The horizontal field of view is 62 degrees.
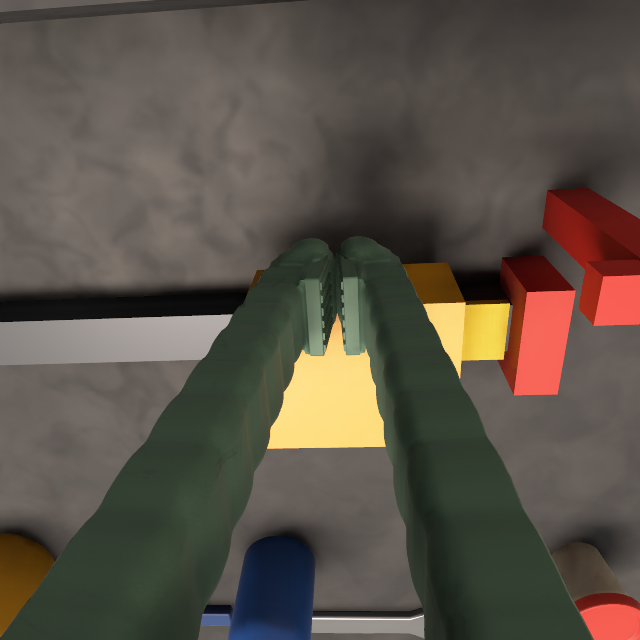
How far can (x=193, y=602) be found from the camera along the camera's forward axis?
0.093 metres

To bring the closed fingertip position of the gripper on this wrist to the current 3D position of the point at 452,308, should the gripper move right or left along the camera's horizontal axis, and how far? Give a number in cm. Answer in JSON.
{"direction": "right", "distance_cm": 5.4}

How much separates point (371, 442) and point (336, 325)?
7.3 centimetres

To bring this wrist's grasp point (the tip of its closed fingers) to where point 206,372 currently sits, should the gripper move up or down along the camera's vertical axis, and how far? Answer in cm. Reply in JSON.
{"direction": "down", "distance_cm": 2.8}

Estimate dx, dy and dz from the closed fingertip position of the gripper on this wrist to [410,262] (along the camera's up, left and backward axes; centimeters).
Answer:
(2.0, -4.7, -8.6)

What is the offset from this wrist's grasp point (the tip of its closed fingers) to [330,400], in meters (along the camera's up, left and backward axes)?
(-0.056, 0.002, -0.038)

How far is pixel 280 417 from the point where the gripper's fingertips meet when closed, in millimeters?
84

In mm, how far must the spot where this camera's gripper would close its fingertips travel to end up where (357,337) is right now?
38

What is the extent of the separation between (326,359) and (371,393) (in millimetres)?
30

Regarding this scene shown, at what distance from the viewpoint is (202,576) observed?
0.099 m

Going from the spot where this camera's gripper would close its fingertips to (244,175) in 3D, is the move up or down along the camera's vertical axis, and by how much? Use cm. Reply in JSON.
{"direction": "up", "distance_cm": 6.7}

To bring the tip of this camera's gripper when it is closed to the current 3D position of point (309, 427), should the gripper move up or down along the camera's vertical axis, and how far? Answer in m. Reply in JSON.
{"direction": "down", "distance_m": 0.071}

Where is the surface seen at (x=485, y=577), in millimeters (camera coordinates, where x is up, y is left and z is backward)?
(-36, -23, -75)

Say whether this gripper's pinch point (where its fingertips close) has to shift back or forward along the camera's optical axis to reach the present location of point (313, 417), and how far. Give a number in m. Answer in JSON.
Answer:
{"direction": "forward", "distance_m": 0.043}

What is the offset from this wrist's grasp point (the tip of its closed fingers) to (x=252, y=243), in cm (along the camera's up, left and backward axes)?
(3.1, 4.8, -8.5)

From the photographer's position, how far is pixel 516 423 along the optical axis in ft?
1.214

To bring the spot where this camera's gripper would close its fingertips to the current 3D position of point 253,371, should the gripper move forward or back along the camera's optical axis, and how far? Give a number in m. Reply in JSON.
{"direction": "back", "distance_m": 0.095}

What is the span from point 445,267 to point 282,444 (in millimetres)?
129

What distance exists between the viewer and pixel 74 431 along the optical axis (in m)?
0.393

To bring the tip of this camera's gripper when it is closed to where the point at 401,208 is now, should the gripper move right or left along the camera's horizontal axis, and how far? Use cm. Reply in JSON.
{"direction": "right", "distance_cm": 4.0}
